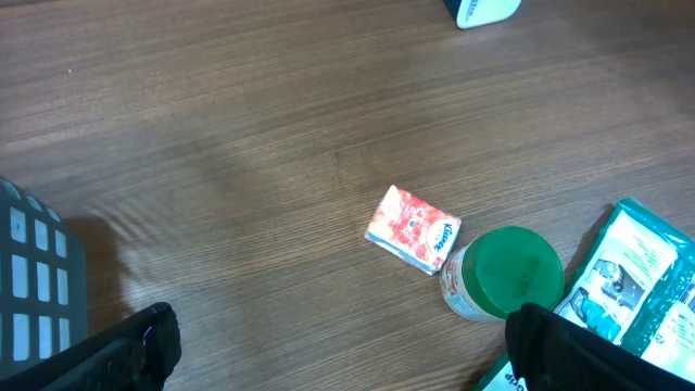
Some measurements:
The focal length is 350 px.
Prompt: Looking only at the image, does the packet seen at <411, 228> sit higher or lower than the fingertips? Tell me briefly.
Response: In the image, the packet seen at <411, 228> appears higher than the fingertips.

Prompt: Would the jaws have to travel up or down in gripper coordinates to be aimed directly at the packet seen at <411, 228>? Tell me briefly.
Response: Move down.

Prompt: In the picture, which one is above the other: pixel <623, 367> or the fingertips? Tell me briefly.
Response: In the picture, the fingertips are above pixel <623, 367>.

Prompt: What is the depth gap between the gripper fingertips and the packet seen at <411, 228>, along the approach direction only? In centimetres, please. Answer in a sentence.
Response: The remaining forward travel before the fingers are even with the packet seen at <411, 228> is 20.0 cm.

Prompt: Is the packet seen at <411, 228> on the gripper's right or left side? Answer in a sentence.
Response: Measured against the claw, the packet seen at <411, 228> lies right.

